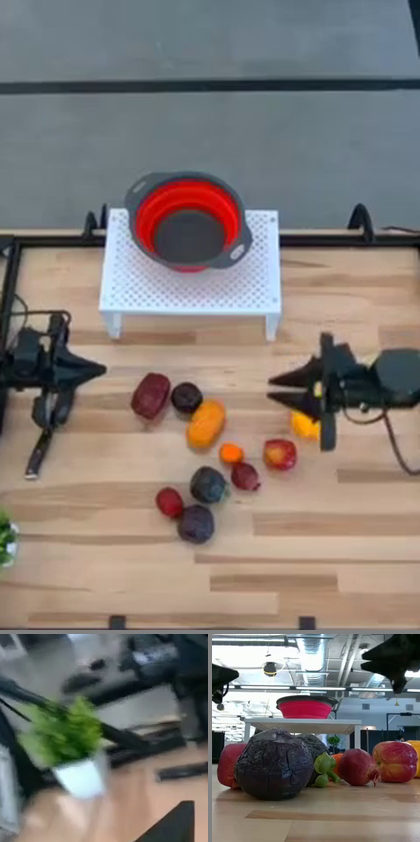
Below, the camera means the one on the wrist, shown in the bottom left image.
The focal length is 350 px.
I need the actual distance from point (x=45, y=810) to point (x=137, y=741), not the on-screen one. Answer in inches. ~7.7 inches.
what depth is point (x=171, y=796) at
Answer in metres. ~0.504 metres.
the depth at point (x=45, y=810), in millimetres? ~628 millimetres.
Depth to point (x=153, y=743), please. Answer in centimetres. ~63.6 centimetres.
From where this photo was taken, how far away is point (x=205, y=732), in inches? ~23.6 inches.
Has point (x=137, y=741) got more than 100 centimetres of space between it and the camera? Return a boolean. False
